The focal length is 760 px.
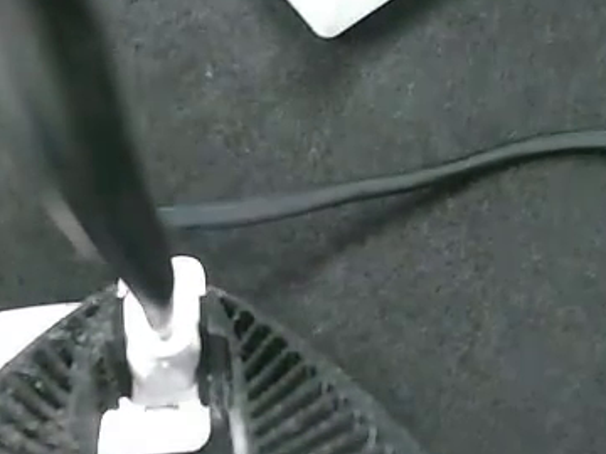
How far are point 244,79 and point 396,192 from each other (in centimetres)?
4.5

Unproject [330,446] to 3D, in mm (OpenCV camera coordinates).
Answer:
(3, 27, 95)

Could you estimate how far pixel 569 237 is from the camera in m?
0.187

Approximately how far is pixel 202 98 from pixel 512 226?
79 millimetres

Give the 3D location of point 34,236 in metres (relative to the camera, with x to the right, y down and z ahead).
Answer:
(-0.060, 0.002, 0.166)

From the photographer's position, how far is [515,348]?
179mm

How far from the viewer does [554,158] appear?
19.2 cm

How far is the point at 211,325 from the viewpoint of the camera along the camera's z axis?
0.121 metres

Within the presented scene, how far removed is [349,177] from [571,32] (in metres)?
0.070

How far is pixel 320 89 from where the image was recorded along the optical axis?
0.610ft

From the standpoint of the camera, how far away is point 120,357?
117 mm

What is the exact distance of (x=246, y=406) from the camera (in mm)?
103

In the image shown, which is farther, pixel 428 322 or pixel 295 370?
pixel 428 322

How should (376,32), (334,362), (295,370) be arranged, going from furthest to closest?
(376,32)
(334,362)
(295,370)

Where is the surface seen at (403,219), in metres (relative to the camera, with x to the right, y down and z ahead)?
(0.023, -0.002, 0.181)

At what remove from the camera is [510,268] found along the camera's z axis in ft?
0.600

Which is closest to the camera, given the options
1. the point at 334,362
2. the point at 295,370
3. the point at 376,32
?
the point at 295,370

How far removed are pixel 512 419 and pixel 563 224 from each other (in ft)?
0.155

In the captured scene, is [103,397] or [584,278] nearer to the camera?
[103,397]

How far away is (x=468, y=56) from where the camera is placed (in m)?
0.195

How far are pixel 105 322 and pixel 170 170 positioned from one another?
0.210 ft

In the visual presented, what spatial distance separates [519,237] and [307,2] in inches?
2.93

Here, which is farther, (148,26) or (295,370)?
(148,26)
